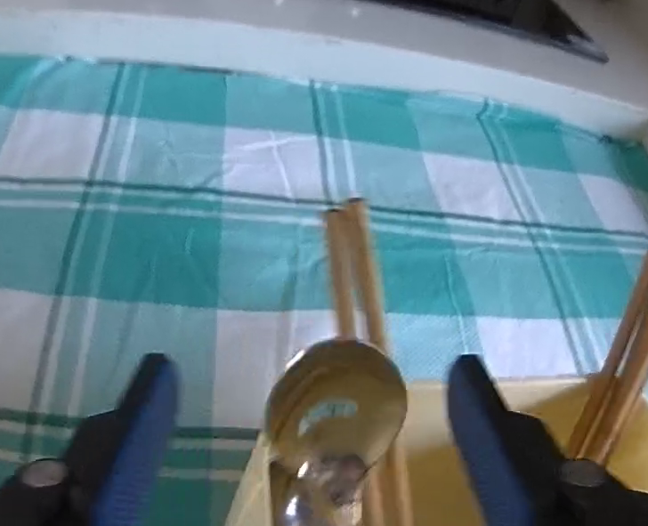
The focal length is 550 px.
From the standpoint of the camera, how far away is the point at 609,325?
38.8 cm

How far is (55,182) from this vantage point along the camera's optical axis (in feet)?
1.143

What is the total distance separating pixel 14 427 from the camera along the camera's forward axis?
242 millimetres

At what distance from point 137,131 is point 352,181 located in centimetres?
17.2

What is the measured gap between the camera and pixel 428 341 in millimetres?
341

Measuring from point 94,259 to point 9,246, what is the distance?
59 mm

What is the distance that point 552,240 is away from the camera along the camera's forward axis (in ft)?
1.425

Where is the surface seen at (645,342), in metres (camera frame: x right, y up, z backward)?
(0.125, -0.033, -0.187)

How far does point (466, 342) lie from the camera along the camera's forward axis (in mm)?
348

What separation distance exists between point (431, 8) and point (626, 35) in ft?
1.381

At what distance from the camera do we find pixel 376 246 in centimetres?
38.1

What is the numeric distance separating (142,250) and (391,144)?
23.4 cm

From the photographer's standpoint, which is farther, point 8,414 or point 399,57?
point 399,57

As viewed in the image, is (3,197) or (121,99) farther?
(121,99)

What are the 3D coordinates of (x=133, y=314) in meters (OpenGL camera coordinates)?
(-0.109, -0.031, -0.303)

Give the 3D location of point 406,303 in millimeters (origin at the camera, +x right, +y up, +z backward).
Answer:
(54, -27, -356)

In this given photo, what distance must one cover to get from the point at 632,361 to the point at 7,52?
20.39 inches

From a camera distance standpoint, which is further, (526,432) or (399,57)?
(399,57)

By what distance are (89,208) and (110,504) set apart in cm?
30.2

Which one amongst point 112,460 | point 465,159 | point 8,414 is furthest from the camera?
point 465,159

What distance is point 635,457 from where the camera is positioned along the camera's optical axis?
188mm

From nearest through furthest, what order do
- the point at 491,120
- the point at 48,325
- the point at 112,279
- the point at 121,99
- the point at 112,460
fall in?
the point at 112,460 < the point at 48,325 < the point at 112,279 < the point at 121,99 < the point at 491,120

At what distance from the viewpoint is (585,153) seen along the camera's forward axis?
21.35 inches
